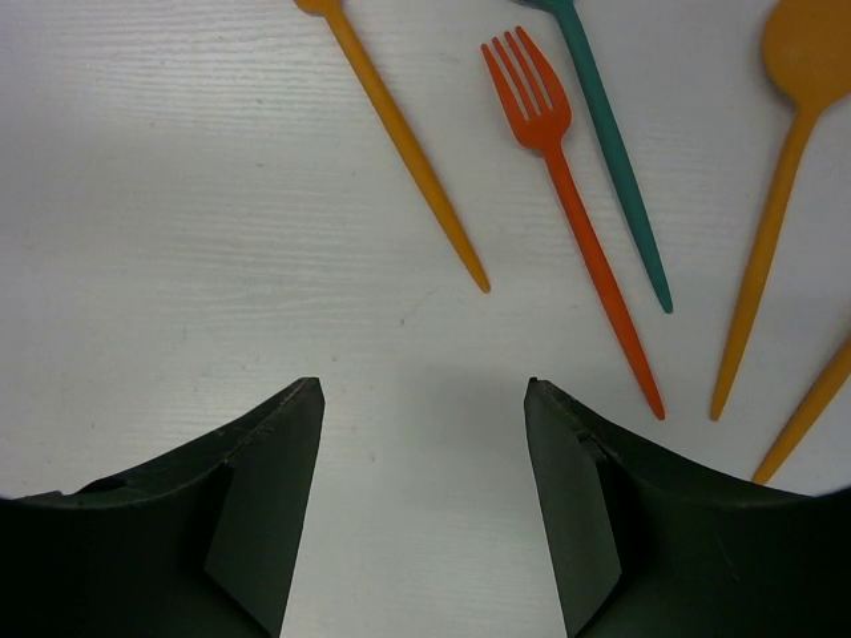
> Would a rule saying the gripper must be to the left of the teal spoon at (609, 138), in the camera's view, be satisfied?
yes
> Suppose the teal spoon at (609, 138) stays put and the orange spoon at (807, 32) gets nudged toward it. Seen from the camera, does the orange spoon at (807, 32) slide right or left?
left
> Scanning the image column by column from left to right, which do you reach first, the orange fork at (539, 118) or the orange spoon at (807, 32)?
the orange fork
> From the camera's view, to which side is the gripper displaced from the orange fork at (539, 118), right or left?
left
